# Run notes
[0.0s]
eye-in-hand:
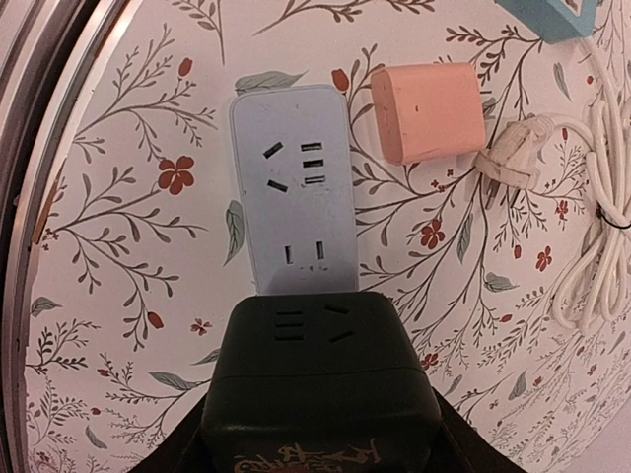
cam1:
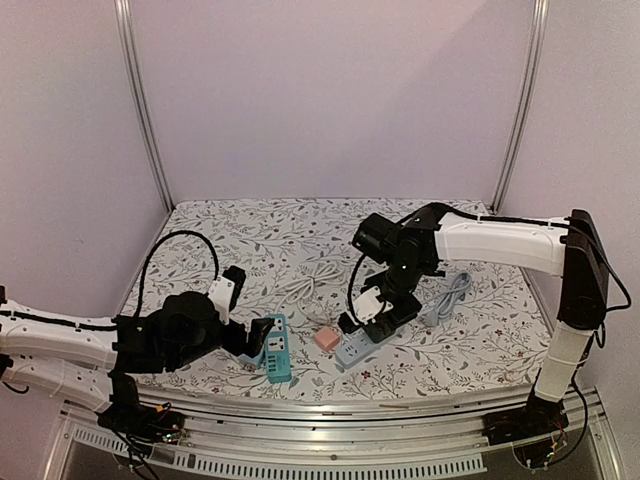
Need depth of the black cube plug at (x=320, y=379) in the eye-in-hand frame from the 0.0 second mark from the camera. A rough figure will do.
7 cm

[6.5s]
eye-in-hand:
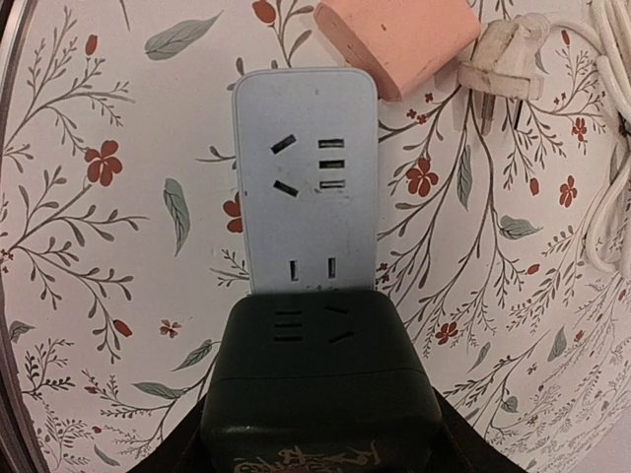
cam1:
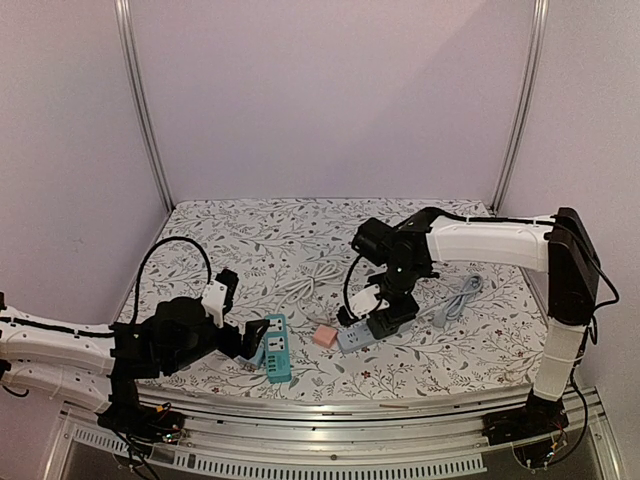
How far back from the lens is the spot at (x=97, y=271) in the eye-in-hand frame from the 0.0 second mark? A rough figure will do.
15 cm

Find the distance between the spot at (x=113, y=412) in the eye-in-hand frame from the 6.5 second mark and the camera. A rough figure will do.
16 cm

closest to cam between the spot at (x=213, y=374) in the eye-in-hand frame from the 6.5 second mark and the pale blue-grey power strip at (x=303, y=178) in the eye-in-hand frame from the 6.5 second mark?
The spot at (x=213, y=374) in the eye-in-hand frame from the 6.5 second mark

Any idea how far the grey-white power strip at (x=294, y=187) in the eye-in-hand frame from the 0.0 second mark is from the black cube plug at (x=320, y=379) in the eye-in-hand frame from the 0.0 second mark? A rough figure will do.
7 cm

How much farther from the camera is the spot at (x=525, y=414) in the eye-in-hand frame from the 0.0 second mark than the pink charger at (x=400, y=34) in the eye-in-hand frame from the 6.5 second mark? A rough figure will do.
16 cm

